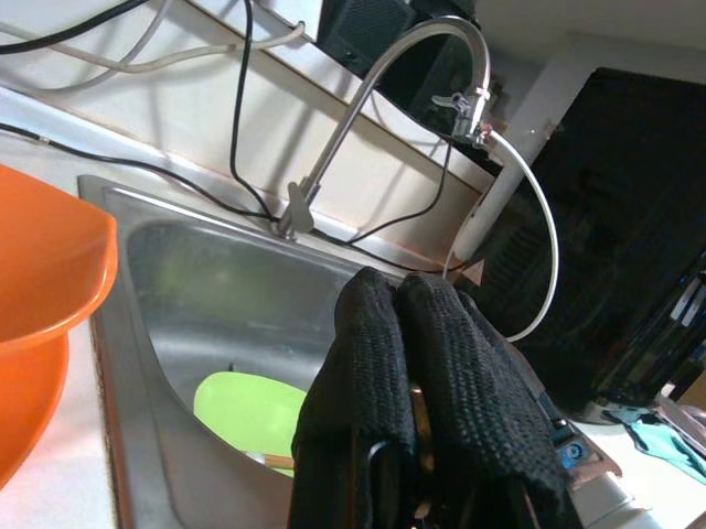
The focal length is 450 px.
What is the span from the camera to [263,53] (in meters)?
0.55

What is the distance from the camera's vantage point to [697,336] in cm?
66.2

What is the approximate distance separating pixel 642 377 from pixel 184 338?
0.65 meters

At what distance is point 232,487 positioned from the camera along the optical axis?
21.8cm

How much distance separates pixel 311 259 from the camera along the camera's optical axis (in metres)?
0.63

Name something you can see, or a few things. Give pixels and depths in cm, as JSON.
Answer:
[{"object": "chrome tap", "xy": [349, 120], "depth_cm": 58.7}]

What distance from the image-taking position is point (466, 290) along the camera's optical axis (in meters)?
0.76

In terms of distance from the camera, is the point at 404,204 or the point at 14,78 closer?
the point at 14,78

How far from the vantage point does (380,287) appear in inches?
3.51

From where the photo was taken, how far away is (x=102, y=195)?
43.2cm

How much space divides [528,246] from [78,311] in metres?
0.65

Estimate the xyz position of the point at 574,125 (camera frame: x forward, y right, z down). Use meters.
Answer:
(0.704, 0.352, -0.230)

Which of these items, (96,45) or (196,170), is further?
(196,170)

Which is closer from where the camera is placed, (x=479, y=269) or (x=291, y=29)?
(x=291, y=29)

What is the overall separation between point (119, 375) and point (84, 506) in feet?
0.26

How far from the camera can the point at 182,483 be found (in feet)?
0.67

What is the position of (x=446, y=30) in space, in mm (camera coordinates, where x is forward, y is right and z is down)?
(507, 105, -275)

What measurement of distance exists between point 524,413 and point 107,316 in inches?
11.28
